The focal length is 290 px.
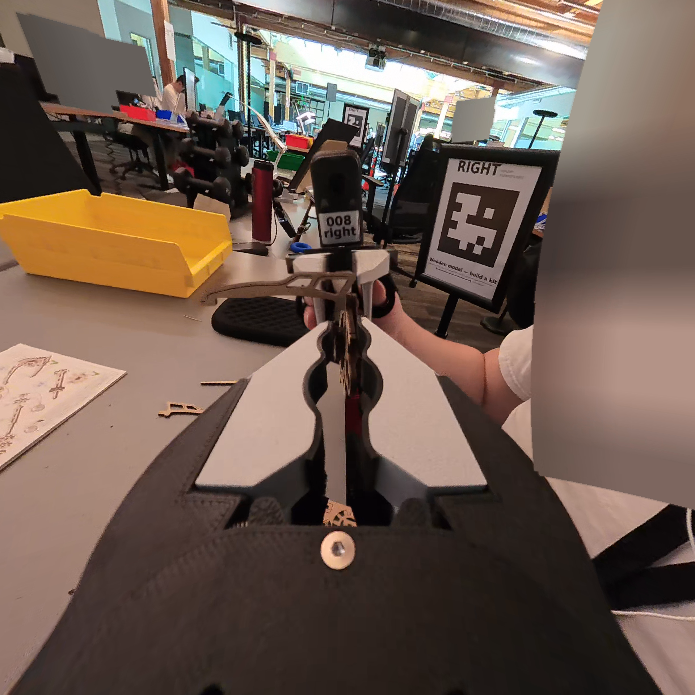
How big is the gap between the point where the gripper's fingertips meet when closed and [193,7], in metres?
7.614

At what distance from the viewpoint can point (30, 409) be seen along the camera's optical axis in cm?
29.3

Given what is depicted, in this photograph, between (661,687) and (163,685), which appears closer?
(163,685)

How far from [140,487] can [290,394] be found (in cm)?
4.1

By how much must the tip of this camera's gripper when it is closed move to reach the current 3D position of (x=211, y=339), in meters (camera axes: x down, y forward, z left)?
(0.002, 0.286, 0.204)

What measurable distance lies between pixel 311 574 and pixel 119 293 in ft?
1.966

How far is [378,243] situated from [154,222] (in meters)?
1.686

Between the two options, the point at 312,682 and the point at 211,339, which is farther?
the point at 211,339

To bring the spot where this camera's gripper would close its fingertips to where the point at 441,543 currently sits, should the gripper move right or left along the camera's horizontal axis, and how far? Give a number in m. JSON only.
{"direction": "right", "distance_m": 0.017}

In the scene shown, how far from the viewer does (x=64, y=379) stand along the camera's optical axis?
331mm

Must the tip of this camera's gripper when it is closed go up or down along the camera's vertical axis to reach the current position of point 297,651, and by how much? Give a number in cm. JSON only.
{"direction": "down", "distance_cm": 5.6}

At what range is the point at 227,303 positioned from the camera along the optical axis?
1.635 feet

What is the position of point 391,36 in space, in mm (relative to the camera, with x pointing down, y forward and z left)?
(-4896, 4583, -691)

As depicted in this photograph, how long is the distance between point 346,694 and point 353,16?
22.095 feet

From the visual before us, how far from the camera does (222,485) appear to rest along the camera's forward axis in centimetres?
6.4

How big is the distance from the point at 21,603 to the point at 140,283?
43.7cm

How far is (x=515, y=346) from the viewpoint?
358mm

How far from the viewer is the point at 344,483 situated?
0.292 meters

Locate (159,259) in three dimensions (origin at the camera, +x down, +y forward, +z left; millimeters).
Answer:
(-140, 466, 300)

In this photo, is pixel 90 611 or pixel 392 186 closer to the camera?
pixel 90 611

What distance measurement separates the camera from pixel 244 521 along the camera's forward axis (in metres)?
0.061

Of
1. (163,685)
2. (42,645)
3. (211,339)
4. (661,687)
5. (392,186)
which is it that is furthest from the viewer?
(392,186)

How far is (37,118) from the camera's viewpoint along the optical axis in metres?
0.877

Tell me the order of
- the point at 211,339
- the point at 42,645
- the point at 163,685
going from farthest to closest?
the point at 211,339 → the point at 42,645 → the point at 163,685

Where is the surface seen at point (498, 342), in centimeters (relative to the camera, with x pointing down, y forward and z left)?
(-3.5, 210.6, -109.2)

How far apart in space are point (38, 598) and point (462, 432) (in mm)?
294

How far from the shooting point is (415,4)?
416.3 centimetres
